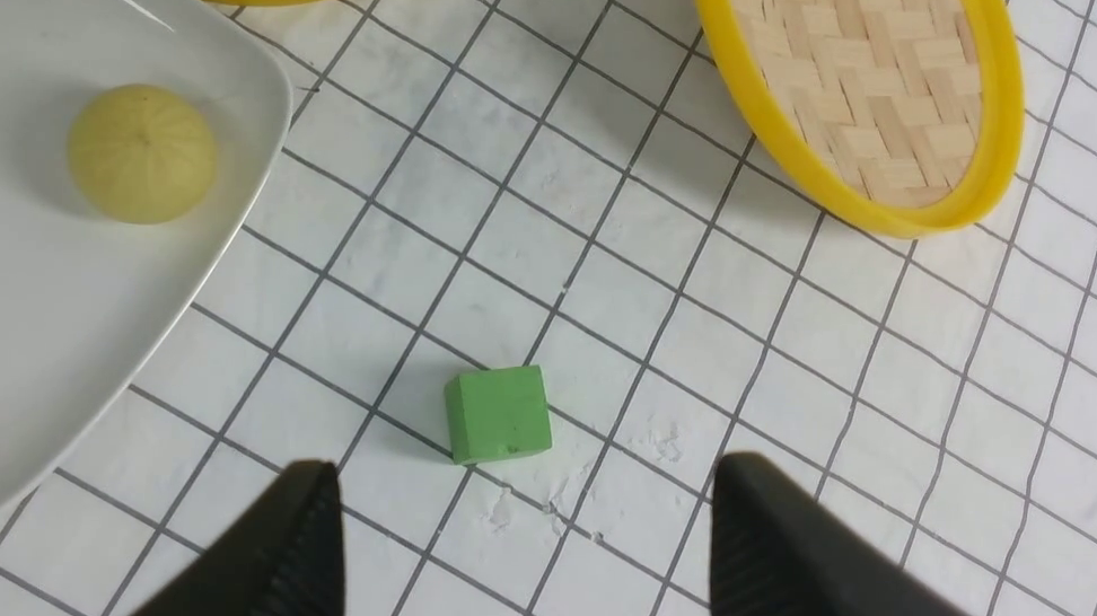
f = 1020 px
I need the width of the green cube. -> about 1.6 inches
